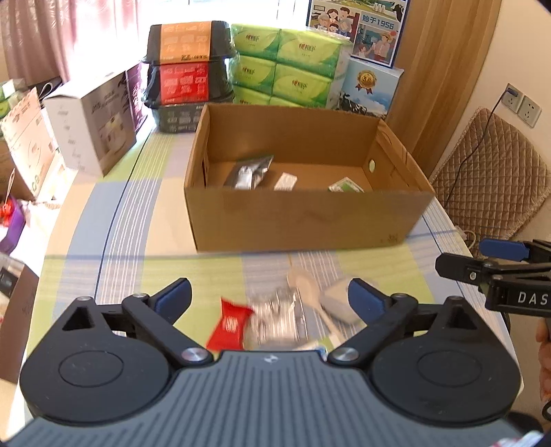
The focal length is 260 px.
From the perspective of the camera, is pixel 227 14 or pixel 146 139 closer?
pixel 146 139

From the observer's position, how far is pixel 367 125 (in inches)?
17.69

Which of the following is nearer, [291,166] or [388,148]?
[388,148]

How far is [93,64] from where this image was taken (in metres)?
0.972

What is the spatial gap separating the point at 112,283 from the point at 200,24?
48.5 cm

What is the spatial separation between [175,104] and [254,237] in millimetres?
349

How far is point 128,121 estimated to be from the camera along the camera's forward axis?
0.465 m

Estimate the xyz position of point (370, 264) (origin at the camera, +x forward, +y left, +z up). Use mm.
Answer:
(381, -159, -73)

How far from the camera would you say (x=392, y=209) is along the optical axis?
0.320 meters

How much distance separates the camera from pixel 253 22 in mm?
445

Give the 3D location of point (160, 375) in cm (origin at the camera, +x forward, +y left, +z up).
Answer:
(4.9, 2.6, -3.7)

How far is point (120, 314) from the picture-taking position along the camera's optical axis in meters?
0.081

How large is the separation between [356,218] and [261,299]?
0.545ft

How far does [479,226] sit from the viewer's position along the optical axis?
69.4cm

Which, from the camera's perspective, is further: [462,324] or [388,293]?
[388,293]

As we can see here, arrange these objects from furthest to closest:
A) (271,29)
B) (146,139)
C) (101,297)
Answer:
(146,139) → (271,29) → (101,297)

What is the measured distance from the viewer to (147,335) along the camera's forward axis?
0.068m

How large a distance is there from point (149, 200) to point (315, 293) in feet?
1.031

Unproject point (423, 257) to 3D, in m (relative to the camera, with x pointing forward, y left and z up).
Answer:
(0.398, -0.276, -0.071)

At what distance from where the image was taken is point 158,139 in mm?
536

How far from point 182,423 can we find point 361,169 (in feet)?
1.854

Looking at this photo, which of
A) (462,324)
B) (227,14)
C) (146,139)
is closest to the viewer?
(462,324)

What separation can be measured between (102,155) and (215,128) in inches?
9.13
